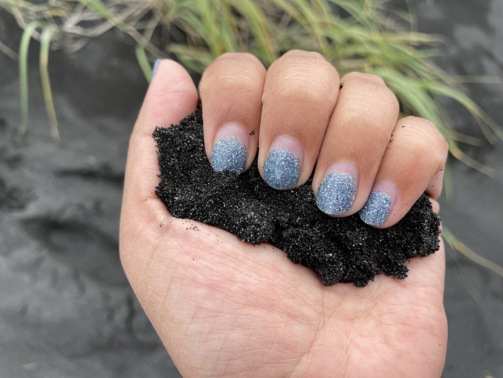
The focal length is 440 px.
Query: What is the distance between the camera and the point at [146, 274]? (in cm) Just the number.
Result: 10.4
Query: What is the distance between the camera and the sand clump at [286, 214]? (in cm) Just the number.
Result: 10.4
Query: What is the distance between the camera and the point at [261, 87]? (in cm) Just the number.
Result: 10.7
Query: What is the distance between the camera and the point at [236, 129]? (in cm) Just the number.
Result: 10.6
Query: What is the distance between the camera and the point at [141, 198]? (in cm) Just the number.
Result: 10.8
